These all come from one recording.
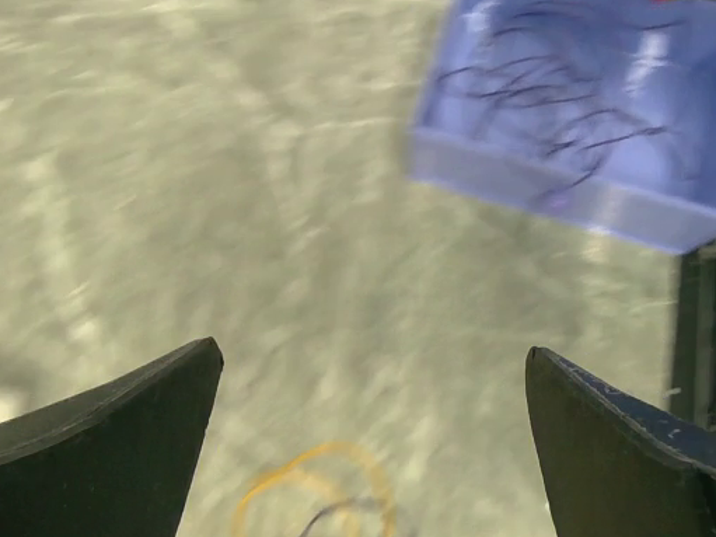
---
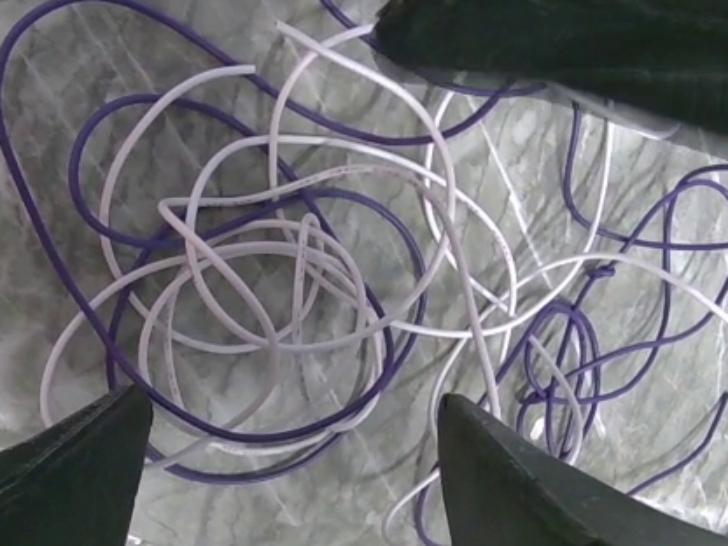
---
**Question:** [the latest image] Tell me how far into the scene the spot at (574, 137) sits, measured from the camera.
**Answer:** 21 centimeters

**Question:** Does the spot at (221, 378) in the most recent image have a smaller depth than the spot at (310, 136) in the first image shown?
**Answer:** Yes

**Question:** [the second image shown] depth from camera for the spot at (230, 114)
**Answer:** 16 centimeters

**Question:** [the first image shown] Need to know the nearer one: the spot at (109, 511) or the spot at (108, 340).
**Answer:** The spot at (109, 511)

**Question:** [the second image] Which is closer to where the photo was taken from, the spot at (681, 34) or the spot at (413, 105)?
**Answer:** The spot at (681, 34)

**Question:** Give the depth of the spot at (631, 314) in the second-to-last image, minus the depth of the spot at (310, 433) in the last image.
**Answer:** 21 centimeters

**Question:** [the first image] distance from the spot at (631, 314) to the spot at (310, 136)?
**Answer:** 29 centimeters

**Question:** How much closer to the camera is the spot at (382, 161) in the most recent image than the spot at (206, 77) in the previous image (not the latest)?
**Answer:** 29 centimeters

